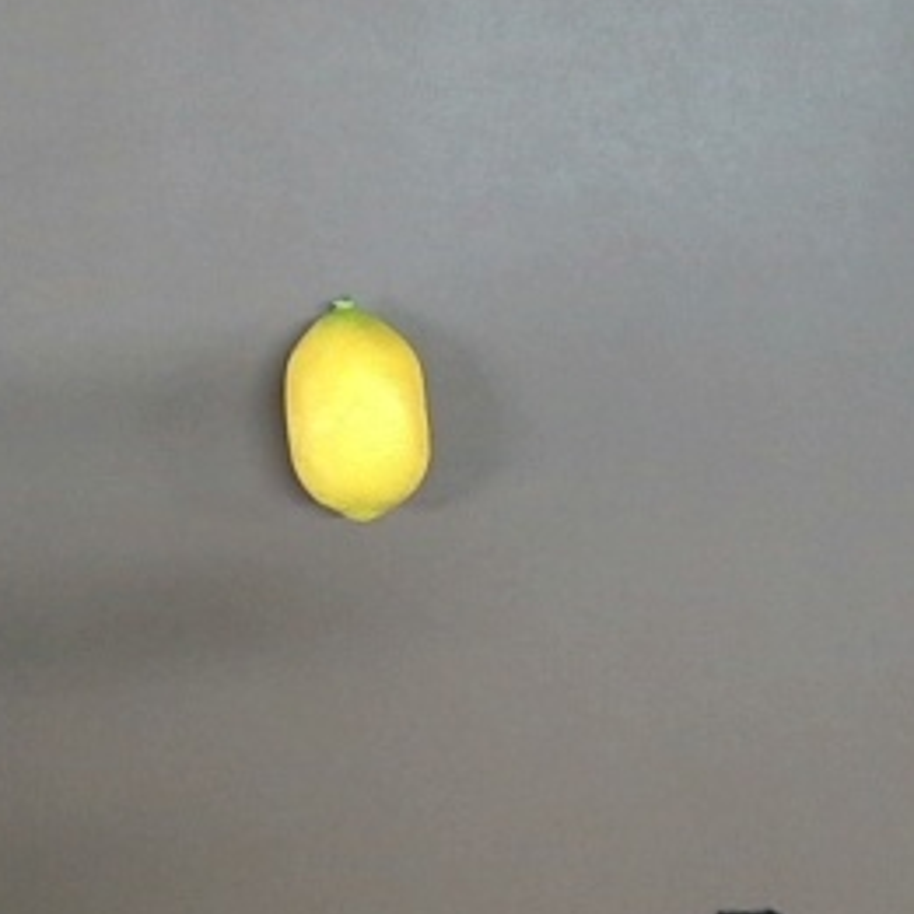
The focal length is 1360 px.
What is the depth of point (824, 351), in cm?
60.1
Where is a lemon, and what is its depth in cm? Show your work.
Position in the image: (355, 407)
Opposite edges: (345, 298), (367, 518)
Span in the image = √((367 − 345)² + (518 − 298)²) = 221 px
Actual span ≈ 9.2 cm
Depth = focal length × actual span / span in the image = 1360 × 9.2 / 221 = 56.6 cm
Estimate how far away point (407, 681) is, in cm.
62.5
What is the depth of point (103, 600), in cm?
61.7
